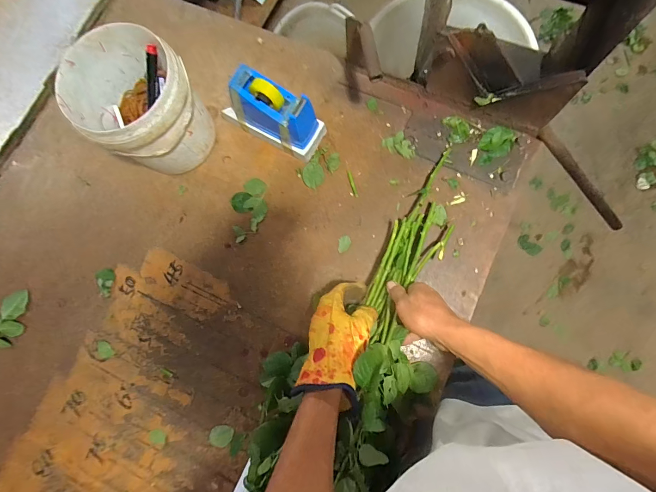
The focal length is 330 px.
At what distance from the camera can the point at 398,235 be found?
535 mm

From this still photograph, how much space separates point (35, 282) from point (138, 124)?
0.380 m

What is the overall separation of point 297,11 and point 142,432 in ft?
4.524

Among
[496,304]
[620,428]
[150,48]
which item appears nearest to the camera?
[620,428]

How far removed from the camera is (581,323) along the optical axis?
1.193m

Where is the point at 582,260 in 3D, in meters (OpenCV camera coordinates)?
(0.927, 0.053, 1.216)

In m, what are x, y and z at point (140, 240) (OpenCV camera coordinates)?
(-0.337, -0.011, 0.598)

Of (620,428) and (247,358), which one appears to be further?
(247,358)

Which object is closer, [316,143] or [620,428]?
[620,428]

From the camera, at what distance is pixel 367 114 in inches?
23.63

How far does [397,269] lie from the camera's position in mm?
527

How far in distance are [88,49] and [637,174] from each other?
65.30 inches

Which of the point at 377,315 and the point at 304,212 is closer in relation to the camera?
the point at 377,315

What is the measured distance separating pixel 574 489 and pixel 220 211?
0.559m

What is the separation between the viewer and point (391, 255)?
530 mm

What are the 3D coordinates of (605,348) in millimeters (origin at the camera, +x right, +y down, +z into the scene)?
(977, 361, 1172)

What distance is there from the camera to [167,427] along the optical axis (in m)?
0.540

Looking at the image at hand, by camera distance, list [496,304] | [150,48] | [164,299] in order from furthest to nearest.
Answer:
[496,304]
[164,299]
[150,48]

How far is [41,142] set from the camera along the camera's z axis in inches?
24.50

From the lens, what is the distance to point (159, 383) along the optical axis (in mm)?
552

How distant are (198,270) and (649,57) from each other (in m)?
1.775

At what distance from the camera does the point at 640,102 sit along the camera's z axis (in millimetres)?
1253

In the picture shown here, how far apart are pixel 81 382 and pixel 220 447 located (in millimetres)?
258
